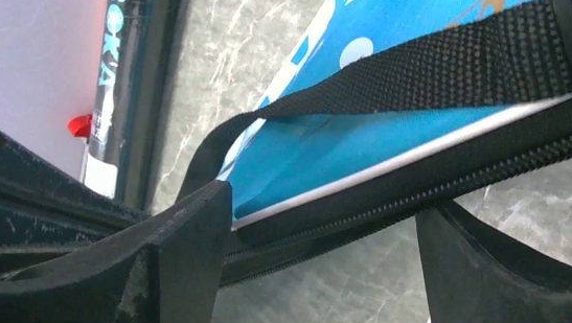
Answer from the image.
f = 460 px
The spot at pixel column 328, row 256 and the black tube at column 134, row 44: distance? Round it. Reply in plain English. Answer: 12 in
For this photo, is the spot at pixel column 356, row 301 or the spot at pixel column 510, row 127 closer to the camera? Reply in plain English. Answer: Closer: the spot at pixel column 510, row 127
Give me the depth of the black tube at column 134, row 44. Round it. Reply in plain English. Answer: Maybe 19 in.
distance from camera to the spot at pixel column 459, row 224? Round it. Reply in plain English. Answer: Roughly 4 in.
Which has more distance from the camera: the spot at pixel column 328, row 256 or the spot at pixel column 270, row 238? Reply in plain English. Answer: The spot at pixel column 328, row 256, it's more distant.
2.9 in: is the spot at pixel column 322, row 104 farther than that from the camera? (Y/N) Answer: Y.
